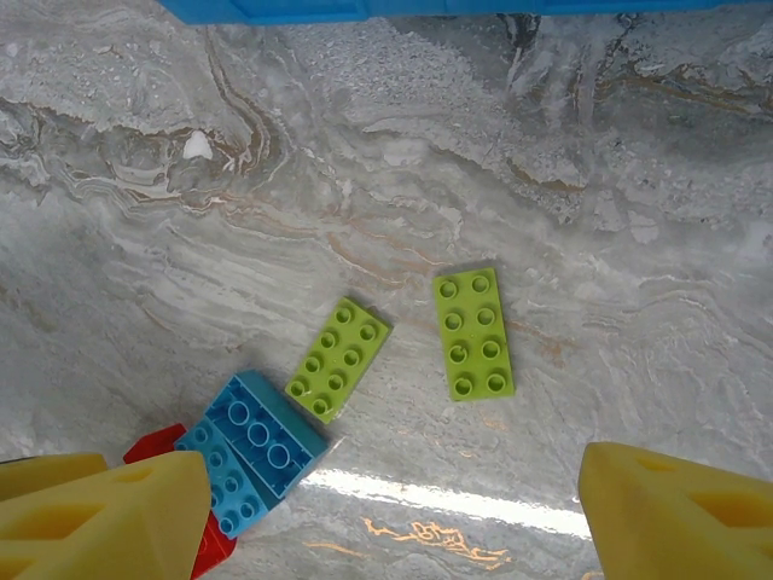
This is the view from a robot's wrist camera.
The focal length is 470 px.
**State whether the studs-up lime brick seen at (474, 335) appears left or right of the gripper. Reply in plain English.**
Hmm, right.

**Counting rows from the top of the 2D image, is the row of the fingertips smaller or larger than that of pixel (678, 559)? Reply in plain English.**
The row number is smaller for the fingertips.

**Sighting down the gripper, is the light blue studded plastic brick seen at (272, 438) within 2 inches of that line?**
Nope.

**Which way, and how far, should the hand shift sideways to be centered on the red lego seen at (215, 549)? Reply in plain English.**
3.8 inches left to line up with the red lego seen at (215, 549).

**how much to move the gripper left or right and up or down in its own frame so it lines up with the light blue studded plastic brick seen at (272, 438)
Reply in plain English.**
Aligning the claw with the light blue studded plastic brick seen at (272, 438) in the gripper's own frame takes 2.5 inches left and 4.2 inches down.

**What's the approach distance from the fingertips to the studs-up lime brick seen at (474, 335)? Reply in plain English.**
Approx. 5.2 inches.

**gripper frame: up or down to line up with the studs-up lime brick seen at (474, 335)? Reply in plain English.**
In the gripper's own frame, the vertical direction toward the studs-up lime brick seen at (474, 335) is down.

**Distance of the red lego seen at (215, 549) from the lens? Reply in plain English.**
I'd say 10.1 inches.

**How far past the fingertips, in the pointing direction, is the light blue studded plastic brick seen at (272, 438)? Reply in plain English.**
Around 4.9 inches to go.

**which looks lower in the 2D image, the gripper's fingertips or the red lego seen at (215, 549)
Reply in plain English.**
The red lego seen at (215, 549) is lower in the 2D image.

